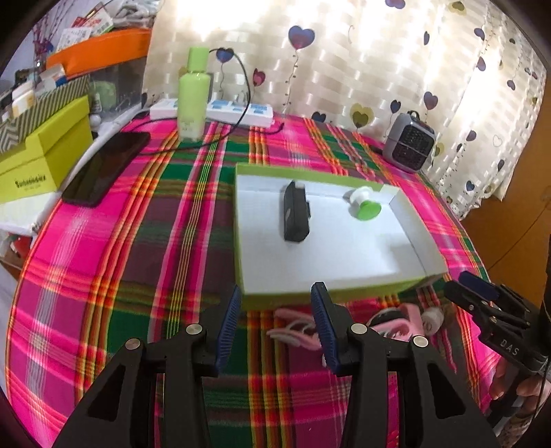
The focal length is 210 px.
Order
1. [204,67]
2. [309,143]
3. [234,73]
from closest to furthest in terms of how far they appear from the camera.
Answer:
[204,67] < [309,143] < [234,73]

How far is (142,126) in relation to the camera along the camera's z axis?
311mm

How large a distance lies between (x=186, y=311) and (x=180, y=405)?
0.112 m

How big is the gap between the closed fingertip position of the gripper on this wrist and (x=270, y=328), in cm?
4.2

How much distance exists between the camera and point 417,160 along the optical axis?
0.393m

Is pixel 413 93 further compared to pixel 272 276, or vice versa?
pixel 413 93

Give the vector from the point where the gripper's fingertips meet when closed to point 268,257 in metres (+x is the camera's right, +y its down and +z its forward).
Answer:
(-0.006, -0.014, 0.061)

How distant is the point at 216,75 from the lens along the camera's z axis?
0.407 metres

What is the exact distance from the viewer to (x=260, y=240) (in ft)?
0.660

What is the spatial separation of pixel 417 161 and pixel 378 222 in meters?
0.281

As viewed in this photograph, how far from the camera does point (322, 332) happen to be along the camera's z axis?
0.087m

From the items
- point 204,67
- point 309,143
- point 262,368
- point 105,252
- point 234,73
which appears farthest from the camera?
point 234,73

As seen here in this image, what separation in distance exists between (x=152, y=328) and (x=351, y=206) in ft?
0.862

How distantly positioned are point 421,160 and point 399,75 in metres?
0.269

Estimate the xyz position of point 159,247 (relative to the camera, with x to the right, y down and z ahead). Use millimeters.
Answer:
(-104, 11, 172)

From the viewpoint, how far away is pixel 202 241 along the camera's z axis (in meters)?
0.187

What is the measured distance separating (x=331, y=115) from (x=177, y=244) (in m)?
0.526

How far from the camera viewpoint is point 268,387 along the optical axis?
4.81 inches

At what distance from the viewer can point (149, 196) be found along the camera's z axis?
0.206 metres

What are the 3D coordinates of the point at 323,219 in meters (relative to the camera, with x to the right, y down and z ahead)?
(0.056, -0.017, 0.240)

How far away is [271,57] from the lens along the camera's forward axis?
37.3 cm

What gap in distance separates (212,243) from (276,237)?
62mm

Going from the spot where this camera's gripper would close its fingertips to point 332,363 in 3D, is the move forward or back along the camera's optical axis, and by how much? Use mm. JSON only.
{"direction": "back", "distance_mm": 62}

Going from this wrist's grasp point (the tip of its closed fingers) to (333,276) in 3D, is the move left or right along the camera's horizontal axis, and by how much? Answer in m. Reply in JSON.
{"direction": "right", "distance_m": 0.056}

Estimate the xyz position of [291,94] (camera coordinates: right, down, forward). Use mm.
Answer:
(42, -354, 454)

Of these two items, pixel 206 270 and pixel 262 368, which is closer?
pixel 262 368
